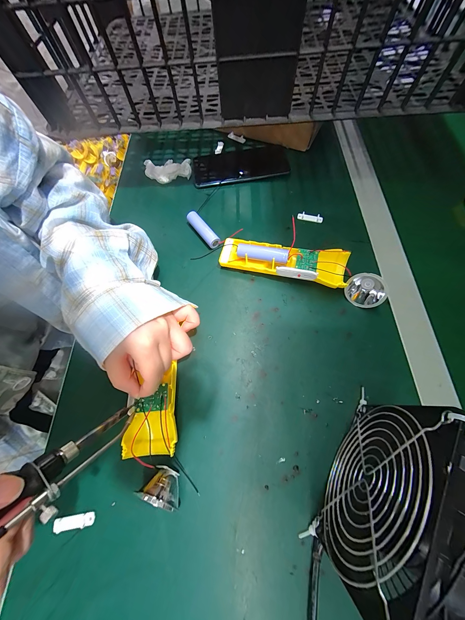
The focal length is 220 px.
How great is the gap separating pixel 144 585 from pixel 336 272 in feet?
1.18

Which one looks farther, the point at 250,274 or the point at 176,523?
the point at 250,274

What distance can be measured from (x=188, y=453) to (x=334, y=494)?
13.5cm

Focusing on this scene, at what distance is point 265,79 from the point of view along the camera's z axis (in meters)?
0.25

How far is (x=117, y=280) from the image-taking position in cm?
20.4

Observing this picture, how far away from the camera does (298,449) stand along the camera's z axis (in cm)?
22.5

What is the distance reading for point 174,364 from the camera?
0.24 metres

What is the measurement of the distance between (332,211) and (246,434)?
33.2cm

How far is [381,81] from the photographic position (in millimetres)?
307

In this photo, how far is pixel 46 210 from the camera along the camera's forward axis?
0.742 feet

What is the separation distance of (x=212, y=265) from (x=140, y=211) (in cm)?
16.3

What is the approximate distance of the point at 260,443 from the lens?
22.9 centimetres

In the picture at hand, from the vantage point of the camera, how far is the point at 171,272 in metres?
0.31

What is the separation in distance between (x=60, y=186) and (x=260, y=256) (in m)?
0.24

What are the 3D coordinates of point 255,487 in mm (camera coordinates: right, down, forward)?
(22, 171, 214)

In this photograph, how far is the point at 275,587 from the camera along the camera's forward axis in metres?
0.19

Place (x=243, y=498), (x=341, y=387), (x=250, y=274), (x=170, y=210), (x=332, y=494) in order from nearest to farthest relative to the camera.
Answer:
(x=332, y=494) < (x=243, y=498) < (x=341, y=387) < (x=250, y=274) < (x=170, y=210)

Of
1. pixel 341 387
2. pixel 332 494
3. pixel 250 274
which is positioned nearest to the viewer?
pixel 332 494

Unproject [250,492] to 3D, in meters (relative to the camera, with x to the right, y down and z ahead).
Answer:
(0.018, 0.174, 0.213)

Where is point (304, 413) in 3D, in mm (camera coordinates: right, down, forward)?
(76, 110, 237)

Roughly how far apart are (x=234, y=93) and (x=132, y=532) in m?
0.47

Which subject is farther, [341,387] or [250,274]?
[250,274]

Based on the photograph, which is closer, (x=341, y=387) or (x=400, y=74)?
(x=341, y=387)
